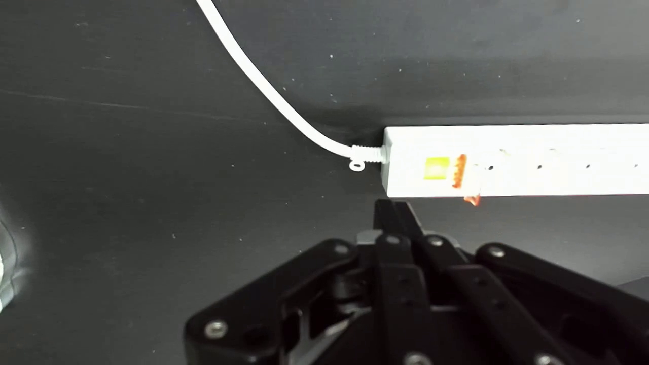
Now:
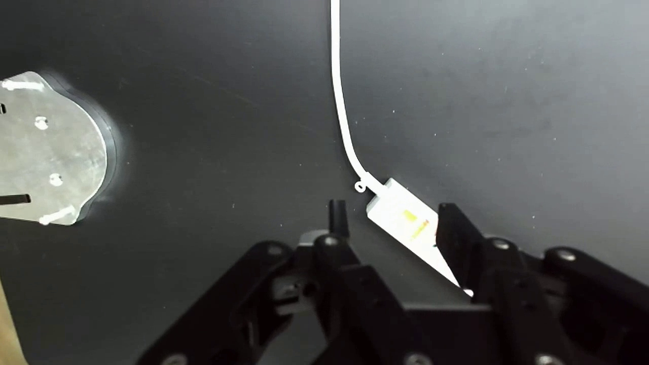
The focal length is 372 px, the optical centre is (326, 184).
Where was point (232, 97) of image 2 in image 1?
[103, 110]
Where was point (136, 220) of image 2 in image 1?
[76, 285]
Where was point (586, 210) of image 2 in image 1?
[634, 103]
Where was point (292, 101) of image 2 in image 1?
[185, 90]
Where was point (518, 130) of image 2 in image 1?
[520, 23]
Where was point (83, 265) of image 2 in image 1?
[50, 342]
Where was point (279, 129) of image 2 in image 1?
[186, 132]
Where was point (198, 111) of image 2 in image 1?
[70, 144]
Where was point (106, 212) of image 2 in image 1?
[38, 288]
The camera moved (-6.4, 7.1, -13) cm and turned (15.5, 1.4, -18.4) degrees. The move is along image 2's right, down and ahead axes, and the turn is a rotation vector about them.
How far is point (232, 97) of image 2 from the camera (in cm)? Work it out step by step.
Match in image 1: (103, 110)
Lens distortion: small
Corrected for the turn = (103, 110) rotated by (-15.5, -1.4, 18.4) degrees = (118, 144)
Disparity in x = 118 − 232 = -114 px
Pixels from centre = 118 − 326 = -208 px
Depth = (focal length × move right − pixels from centre × move ahead) / disparity = (372 × (-6.4) − (-208) × (-13)) / (-114) = (-2380.8 − 2704) / (-114) = -5084.8 / (-114) = 44.6 cm
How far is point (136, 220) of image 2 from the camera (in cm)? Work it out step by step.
Match in image 1: (76, 285)
Lens distortion: small
Corrected for the turn = (76, 285) rotated by (-15.5, -1.4, 18.4) degrees = (2, 305)
Disparity in x = 2 − 136 = -134 px
Pixels from centre = 2 − 326 = -324 px
Depth = (focal length × move right − pixels from centre × move ahead) / disparity = (372 × (-6.4) − (-324) × (-13)) / (-134) = (-2380.8 − 4212) / (-134) = -6592.8 / (-134) = 49.2 cm
